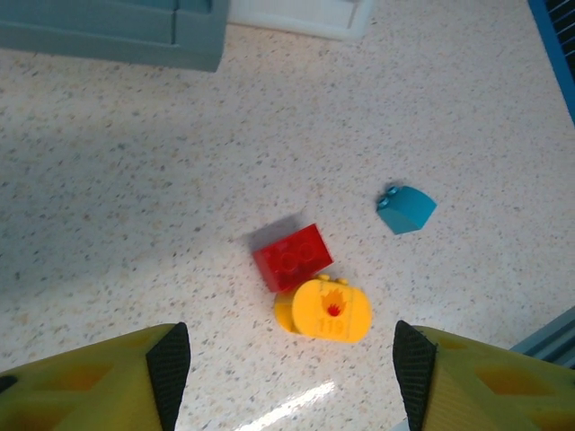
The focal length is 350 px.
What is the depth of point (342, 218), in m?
0.293
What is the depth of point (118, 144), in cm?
23.1
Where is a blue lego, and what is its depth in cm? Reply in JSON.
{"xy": [404, 206], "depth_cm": 29.2}
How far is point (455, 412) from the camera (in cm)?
6.2
